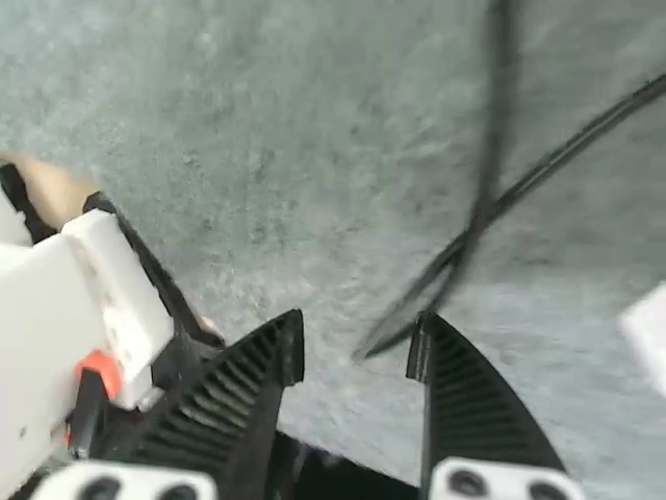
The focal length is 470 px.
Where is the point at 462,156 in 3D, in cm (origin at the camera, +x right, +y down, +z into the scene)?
(3.3, -2.6, 12.9)

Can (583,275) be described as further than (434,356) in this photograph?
Yes

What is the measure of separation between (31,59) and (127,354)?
0.109 metres

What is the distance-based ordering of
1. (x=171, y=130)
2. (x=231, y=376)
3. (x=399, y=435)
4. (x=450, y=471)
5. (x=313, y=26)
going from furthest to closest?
1. (x=399, y=435)
2. (x=171, y=130)
3. (x=313, y=26)
4. (x=231, y=376)
5. (x=450, y=471)

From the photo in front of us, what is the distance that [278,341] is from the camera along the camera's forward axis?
116mm

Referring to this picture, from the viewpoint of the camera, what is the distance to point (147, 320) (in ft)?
0.600

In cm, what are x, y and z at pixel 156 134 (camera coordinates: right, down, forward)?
(-6.2, -3.8, 15.5)

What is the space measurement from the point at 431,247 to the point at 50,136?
14.0 centimetres

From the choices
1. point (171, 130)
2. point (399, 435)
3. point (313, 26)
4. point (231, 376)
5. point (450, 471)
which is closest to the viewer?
point (450, 471)

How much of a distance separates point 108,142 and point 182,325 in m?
0.074

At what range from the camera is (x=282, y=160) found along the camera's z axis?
0.146 metres

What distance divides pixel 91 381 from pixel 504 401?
5.60 inches

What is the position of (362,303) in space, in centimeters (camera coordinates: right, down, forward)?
(0.6, 1.8, 16.0)

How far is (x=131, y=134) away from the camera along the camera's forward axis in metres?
0.158

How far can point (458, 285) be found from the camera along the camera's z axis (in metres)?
0.147

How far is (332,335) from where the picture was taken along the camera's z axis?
0.171 metres

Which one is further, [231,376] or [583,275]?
[583,275]

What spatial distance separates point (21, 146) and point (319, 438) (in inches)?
6.40

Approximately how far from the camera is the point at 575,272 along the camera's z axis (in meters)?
0.133

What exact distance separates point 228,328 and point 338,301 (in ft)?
0.169

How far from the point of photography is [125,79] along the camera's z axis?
15.0 centimetres

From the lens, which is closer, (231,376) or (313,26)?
(231,376)

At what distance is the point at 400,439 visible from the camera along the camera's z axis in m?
0.183
